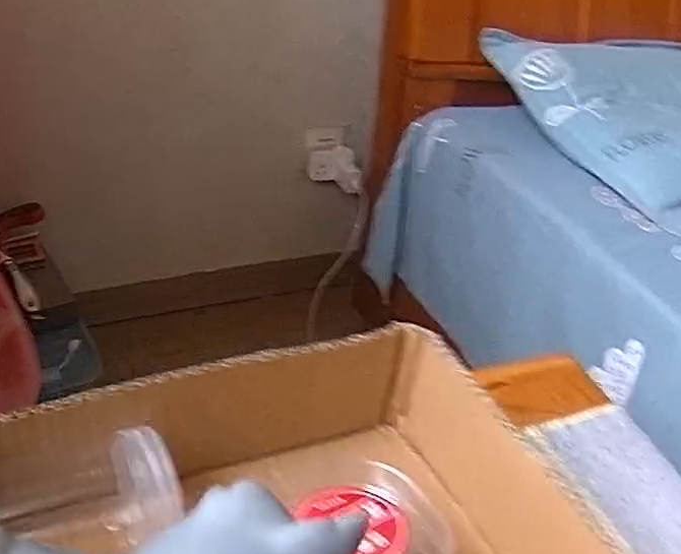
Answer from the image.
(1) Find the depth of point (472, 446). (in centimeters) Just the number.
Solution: 34.0
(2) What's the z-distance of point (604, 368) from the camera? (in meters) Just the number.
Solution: 0.886
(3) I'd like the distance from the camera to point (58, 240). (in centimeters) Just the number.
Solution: 125.4
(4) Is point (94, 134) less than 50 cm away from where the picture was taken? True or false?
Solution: False
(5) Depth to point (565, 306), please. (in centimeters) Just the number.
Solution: 94.5
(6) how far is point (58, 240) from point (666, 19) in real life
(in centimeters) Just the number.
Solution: 125.5
